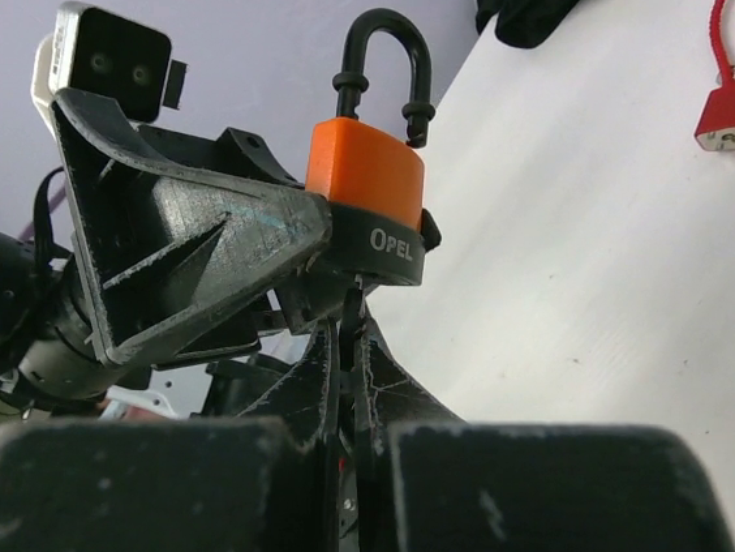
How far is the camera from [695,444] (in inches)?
9.49

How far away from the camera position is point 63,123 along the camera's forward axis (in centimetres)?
17.1

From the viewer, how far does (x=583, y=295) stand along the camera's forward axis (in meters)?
0.330

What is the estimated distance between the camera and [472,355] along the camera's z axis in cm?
40.6

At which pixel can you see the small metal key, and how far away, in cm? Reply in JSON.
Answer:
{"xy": [352, 326], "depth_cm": 13.1}

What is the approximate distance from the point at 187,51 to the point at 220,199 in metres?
0.553

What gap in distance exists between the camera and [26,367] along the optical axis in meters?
0.230

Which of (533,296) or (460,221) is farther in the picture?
(460,221)

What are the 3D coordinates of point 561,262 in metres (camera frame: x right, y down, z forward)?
(0.135, -0.009, 0.358)

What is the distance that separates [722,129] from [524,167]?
17.9cm

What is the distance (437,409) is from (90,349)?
18.2 centimetres

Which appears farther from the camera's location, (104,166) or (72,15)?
(72,15)

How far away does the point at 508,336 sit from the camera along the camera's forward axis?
1.236 feet

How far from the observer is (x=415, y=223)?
0.510 feet

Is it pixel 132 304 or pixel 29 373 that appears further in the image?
pixel 29 373

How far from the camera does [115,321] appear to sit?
0.151 meters

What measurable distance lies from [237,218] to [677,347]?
23.9 centimetres

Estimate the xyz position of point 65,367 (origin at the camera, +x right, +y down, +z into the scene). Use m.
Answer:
(-0.134, 0.041, 0.222)
